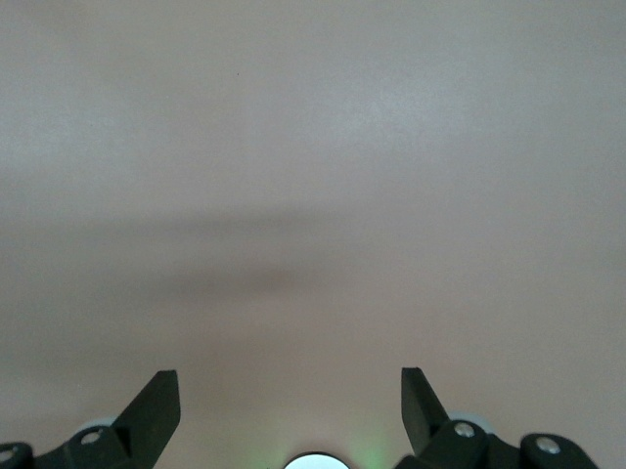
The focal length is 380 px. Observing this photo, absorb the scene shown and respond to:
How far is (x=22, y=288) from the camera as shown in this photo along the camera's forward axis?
25.89 inches

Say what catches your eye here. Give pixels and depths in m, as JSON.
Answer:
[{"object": "table", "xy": [291, 397], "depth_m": 0.683}]

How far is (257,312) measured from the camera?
0.651 meters

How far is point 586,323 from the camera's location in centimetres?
62.8

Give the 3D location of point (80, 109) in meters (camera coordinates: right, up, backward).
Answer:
(-0.370, 0.199, -0.591)

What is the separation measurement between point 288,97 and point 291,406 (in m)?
0.536

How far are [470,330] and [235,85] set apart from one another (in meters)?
0.554

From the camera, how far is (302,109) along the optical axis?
578 mm

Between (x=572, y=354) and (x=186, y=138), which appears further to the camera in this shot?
(x=572, y=354)

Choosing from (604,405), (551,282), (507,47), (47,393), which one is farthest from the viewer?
(47,393)

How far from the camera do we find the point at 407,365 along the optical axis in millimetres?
660

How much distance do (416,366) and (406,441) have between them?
6.04 inches

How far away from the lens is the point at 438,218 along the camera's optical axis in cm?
60.5

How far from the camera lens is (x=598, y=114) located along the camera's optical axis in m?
0.560

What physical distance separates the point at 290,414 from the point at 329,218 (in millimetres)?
372

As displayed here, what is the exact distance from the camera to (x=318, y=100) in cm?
57.5

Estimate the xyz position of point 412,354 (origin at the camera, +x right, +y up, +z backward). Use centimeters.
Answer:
(16.8, -20.5, -65.5)
